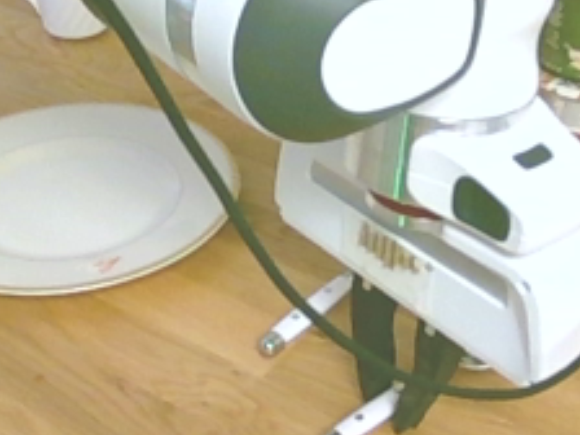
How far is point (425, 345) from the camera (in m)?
0.540
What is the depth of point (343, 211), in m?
0.542
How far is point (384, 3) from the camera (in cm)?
35.3
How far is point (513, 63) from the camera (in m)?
0.435
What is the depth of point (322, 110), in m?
0.367
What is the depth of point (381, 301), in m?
0.561
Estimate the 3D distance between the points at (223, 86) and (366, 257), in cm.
18.7
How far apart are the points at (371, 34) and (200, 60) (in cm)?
6.5
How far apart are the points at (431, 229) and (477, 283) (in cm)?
3.6
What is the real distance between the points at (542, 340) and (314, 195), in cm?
15.9
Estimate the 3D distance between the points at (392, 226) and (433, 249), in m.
0.028
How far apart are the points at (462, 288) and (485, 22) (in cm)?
14.4
